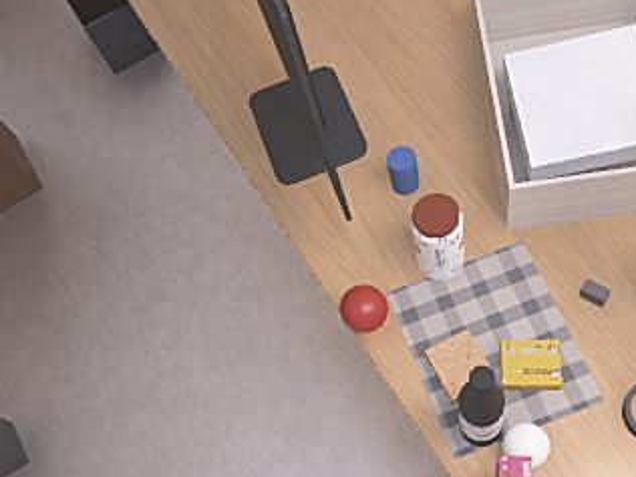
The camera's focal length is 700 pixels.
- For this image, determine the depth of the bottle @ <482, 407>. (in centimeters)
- 81.7 centimeters
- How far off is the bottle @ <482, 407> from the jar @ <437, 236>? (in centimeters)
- 26.6 centimeters
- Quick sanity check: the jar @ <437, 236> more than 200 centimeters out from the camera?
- no
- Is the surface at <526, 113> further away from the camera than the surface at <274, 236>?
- no
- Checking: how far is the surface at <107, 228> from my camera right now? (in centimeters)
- 248.2 centimeters
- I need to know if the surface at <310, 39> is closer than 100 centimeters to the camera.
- no
